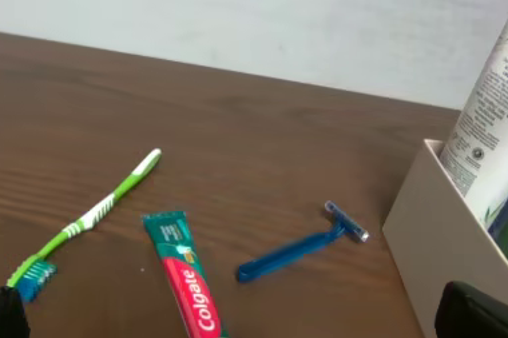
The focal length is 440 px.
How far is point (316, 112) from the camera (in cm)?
54.0
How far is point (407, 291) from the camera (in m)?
0.312
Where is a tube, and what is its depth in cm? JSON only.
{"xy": [166, 225], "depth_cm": 32.4}
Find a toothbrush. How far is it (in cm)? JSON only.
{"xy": [35, 271], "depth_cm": 27.7}
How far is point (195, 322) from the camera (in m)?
0.251
